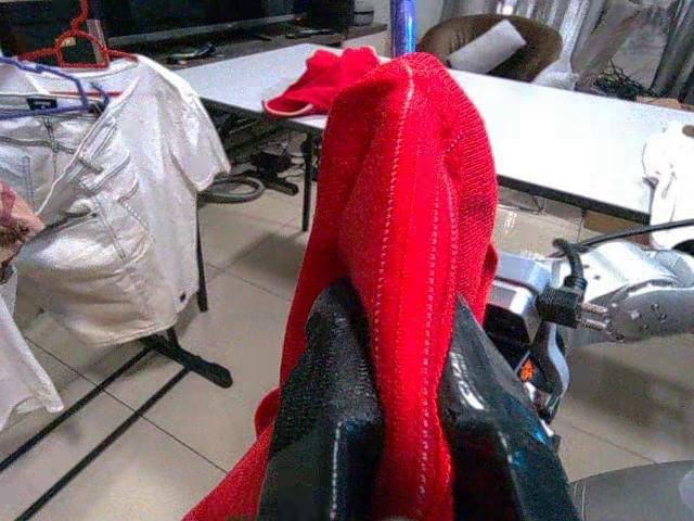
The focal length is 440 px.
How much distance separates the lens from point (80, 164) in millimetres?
687

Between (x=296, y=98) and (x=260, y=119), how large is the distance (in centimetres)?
8.2

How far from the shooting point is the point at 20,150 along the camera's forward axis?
70.5 cm

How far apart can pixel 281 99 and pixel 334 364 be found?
86.5 cm

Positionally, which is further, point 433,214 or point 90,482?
point 90,482

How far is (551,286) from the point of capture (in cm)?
26.4

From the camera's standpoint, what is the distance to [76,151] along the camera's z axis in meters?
0.700

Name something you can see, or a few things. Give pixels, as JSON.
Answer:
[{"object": "white table", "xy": [564, 121]}]

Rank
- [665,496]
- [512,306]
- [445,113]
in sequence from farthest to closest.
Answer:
[665,496], [512,306], [445,113]

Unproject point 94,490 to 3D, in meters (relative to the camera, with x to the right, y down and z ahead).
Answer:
(-0.532, 0.470, 0.911)

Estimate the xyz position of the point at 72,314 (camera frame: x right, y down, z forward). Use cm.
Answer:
(-53.5, 9.7, 83.9)

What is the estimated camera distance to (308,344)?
0.223ft

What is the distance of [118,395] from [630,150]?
4.047 feet

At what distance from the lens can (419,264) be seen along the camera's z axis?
0.062 metres

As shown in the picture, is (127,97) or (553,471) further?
(127,97)

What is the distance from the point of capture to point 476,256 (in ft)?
0.306

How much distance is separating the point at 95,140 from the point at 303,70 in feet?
1.814

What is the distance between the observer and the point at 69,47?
0.809 m
